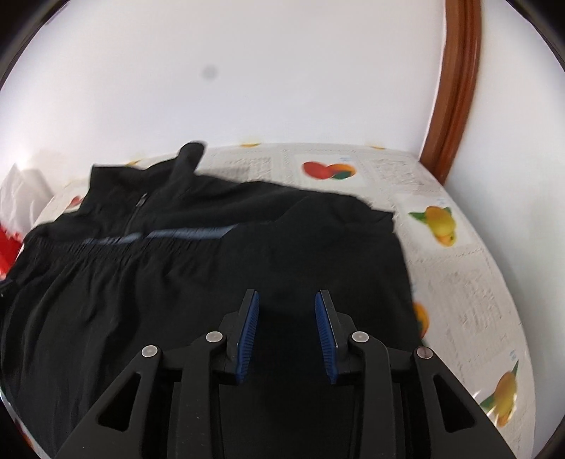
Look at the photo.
The camera is separated from the point at x=333, y=390 by 109 millimetres.
The distance between the lens and the point at x=215, y=336 is 76 millimetres.
Measured in 3D, the distance from the point at x=215, y=336 to the point at x=232, y=69 is 336 millimetres.
The point at x=259, y=175 is at a depth of 281 millimetres.
